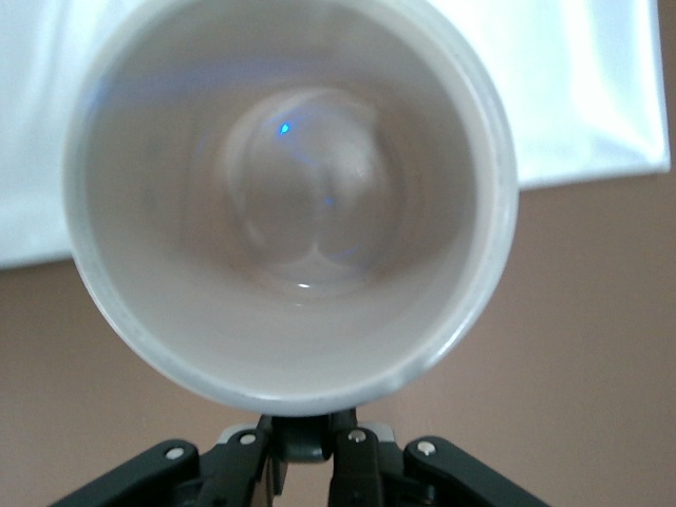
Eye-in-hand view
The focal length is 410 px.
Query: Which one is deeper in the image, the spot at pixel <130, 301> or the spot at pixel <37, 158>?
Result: Farther: the spot at pixel <37, 158>
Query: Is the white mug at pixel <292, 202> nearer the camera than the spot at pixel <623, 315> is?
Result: Yes
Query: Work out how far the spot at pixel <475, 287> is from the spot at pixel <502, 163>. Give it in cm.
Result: Roughly 8.6 centimetres.
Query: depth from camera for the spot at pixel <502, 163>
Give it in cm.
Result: Its depth is about 16.0 centimetres.
